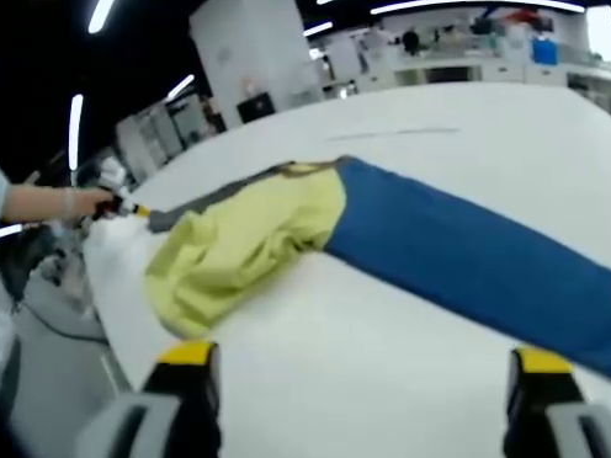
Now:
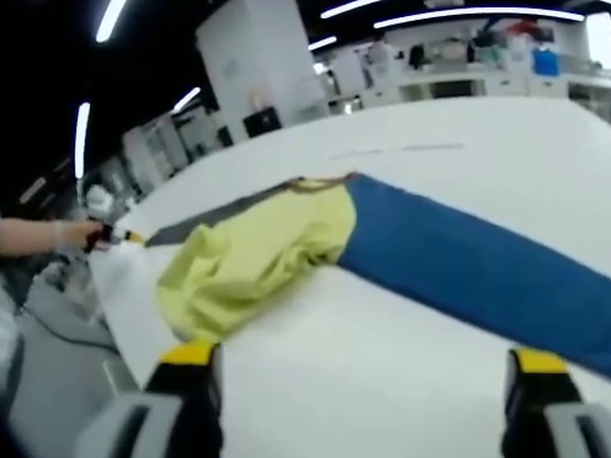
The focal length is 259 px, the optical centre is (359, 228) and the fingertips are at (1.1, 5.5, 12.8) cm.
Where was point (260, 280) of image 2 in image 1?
[244, 267]
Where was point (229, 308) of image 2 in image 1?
[214, 296]
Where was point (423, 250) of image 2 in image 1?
[414, 236]
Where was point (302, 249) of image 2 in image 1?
[288, 234]
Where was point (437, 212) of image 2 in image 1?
[430, 197]
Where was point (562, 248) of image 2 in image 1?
[560, 237]
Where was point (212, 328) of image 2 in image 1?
[198, 317]
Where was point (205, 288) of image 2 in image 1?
[190, 276]
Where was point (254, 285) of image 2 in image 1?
[238, 272]
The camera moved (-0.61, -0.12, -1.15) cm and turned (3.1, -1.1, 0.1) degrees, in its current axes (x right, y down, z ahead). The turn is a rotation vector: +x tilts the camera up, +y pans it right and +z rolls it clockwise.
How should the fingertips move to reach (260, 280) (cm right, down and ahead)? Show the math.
Same point in image 1: (244, 267)
Lens distortion: too large to triangulate
Depth ≈ 22.7 cm
Right of the camera ≈ -9.3 cm
Down from the camera ≈ 4.9 cm
Offset = (right, down, depth) - fingertips = (-9.3, 4.9, 22.7) - (1.1, 5.5, 12.8) = (-10.4, -0.6, 9.9) cm
Between the fingers? no
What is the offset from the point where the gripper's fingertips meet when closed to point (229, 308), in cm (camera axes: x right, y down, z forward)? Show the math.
Same point in image 1: (214, 296)
Lens distortion: too large to triangulate
Depth ≈ 22.4 cm
Right of the camera ≈ -12.8 cm
Down from the camera ≈ 7.9 cm
Offset = (right, down, depth) - fingertips = (-12.8, 7.9, 22.4) - (1.1, 5.5, 12.8) = (-13.9, 2.4, 9.6) cm
Between the fingers? no
